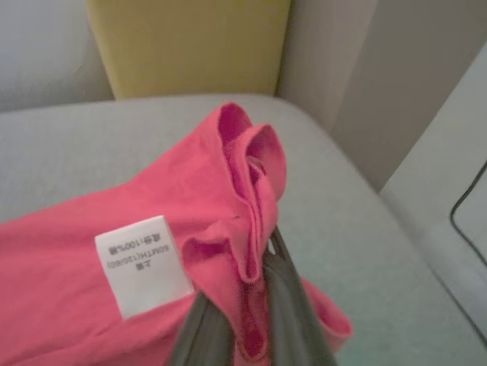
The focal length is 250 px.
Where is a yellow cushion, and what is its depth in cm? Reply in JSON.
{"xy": [181, 46], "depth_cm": 37.1}
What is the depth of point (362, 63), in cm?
32.7
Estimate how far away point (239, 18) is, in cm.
36.7
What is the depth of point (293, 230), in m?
0.220
